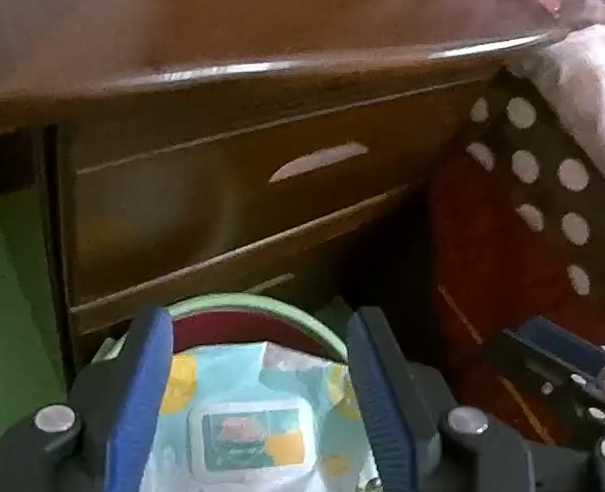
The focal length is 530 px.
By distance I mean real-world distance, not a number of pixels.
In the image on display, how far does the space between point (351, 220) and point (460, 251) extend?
0.136 metres

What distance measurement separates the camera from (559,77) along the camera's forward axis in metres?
0.429

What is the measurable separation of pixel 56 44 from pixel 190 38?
0.061 m

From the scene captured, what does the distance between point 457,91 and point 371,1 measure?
0.534ft

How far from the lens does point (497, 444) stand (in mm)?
83

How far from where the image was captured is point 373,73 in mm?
262

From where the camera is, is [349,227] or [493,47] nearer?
[493,47]

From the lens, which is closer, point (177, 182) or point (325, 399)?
point (177, 182)

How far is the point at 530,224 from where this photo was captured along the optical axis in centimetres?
48.6

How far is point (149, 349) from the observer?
10.4cm

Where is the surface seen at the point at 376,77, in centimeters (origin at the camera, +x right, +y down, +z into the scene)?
(4.0, -8.9, 26.8)

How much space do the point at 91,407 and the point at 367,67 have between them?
0.723ft

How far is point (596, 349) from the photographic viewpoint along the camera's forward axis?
0.229 meters

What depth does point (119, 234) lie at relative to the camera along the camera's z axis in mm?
317

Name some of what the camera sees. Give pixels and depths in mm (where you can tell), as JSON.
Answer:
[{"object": "wooden nightstand", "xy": [192, 12], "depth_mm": 232}, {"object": "light blue wet-wipe pack", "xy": [248, 452]}]

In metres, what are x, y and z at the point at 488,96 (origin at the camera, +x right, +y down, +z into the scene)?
(0.189, -0.145, 0.487)

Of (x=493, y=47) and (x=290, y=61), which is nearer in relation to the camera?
(x=290, y=61)

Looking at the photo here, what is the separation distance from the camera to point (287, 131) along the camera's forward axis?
1.067 ft
